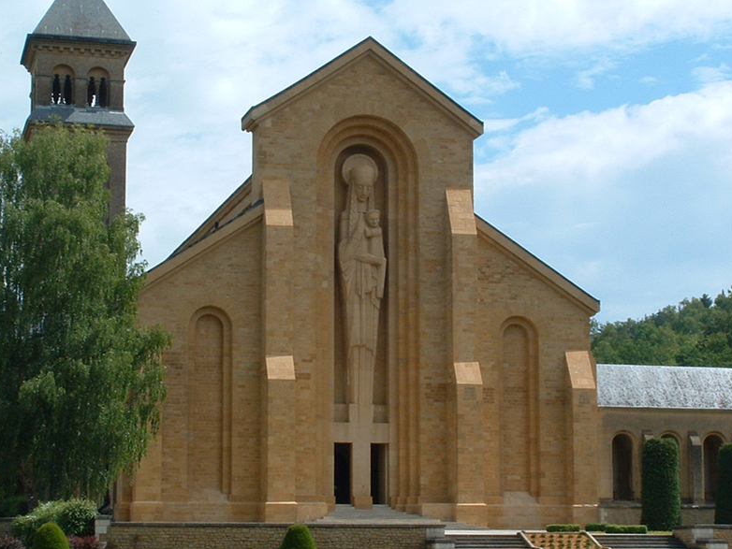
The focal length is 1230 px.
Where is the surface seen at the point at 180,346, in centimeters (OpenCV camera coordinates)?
(-586, 227, 3866)

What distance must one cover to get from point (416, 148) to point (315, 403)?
9359mm

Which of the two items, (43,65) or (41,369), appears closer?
(41,369)

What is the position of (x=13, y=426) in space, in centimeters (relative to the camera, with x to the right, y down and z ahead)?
(-1004, 432, 3474)

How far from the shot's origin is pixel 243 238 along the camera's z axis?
1568 inches

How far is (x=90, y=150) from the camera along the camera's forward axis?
38090 mm

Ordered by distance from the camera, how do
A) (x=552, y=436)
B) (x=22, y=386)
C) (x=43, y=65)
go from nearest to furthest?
(x=22, y=386) < (x=552, y=436) < (x=43, y=65)

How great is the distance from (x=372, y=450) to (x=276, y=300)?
20.3 feet

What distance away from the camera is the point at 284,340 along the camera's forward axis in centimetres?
3867

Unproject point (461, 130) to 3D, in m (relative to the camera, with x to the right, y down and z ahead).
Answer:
(3.26, -4.95, 42.44)

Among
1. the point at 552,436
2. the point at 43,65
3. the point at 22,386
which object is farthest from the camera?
the point at 43,65

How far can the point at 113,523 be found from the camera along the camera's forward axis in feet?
106

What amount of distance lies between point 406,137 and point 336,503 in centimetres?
1250

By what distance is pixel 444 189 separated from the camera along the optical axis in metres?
41.8

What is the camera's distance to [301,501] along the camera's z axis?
38.5m

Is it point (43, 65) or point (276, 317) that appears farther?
point (43, 65)

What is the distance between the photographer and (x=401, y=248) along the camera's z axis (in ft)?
136

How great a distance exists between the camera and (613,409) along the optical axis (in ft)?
162

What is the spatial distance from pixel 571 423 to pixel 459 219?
7.75m

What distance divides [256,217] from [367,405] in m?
7.14

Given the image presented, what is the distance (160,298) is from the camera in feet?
127

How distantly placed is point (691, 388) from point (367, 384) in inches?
772
